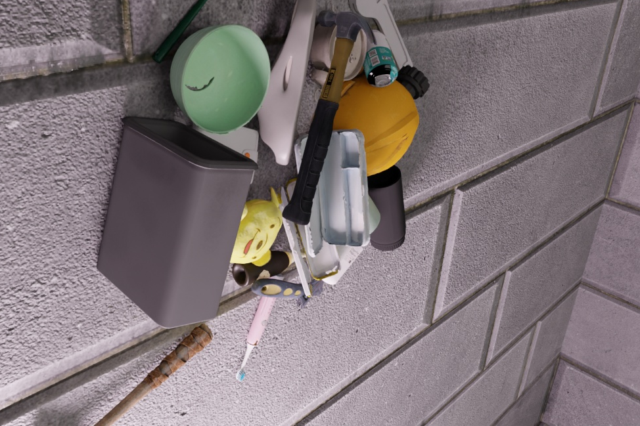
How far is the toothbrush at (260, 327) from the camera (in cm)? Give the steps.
Opposite edges: (272, 285), (238, 381)
Physical span parallel to the image plane ≈ 19.3 cm
Apparent span = √((272 - 238)² + (381 - 285)²) = 102 px
Focal length ≈ 600 px
Distance = focal length × physical span / apparent span = 600 × 19.3 / 102 = 113.5 cm
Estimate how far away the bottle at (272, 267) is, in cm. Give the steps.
Opposite edges: (233, 277), (292, 257)
Physical span parallel to the image plane ≈ 11.5 cm
Apparent span = √((292 - 233)² + (277 - 257)²) = 62 px
Distance = focal length × physical span / apparent span = 600 × 11.5 / 62 = 111.3 cm
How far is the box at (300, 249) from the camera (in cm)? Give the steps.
Opposite edges: (291, 179), (321, 281)
Physical span parallel to the image plane ≈ 19.4 cm
Apparent span = √((321 - 291)² + (281 - 179)²) = 106 px
Distance = focal length × physical span / apparent span = 600 × 19.4 / 106 = 109.8 cm
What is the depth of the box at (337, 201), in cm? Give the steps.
Opposite edges: (333, 130), (353, 246)
Physical span parallel to the image plane ≈ 19.7 cm
Apparent span = √((353 - 333)² + (246 - 130)²) = 118 px
Distance = focal length × physical span / apparent span = 600 × 19.7 / 118 = 100.2 cm
